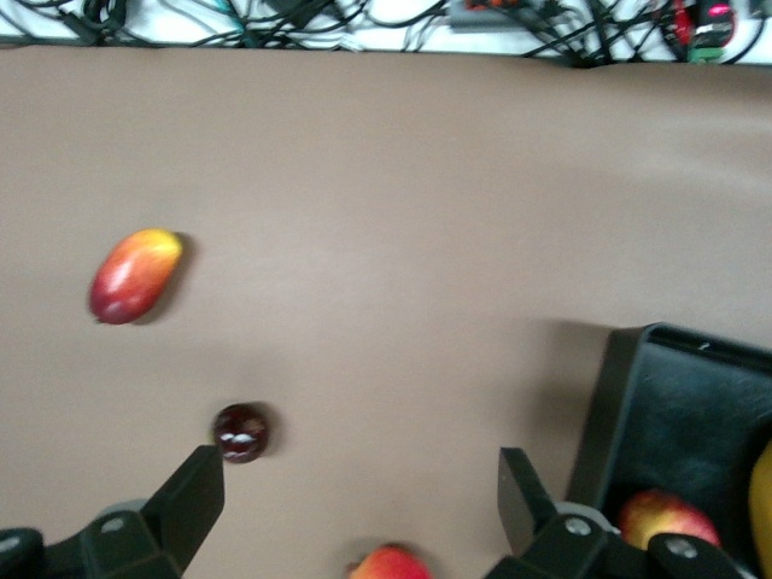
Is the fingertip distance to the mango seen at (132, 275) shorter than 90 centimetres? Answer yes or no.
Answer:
yes
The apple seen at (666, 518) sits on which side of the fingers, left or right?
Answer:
right
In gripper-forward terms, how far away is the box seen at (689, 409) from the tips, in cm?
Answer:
28.1 centimetres
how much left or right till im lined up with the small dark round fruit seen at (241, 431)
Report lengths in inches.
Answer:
left: 5.4 inches
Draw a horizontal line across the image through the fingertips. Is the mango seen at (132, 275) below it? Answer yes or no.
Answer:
no
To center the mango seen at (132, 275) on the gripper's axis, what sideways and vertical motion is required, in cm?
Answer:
left: 25.7 centimetres, up: 5.4 centimetres
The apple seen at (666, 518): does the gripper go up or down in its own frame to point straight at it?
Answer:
down
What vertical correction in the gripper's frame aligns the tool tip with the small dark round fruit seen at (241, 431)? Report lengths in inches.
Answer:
down: 3.9 inches
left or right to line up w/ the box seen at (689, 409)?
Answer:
right
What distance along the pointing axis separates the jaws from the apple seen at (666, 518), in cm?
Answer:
21.9 centimetres
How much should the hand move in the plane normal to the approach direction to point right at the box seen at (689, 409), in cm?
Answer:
right: 30.1 centimetres, down: 7.4 centimetres
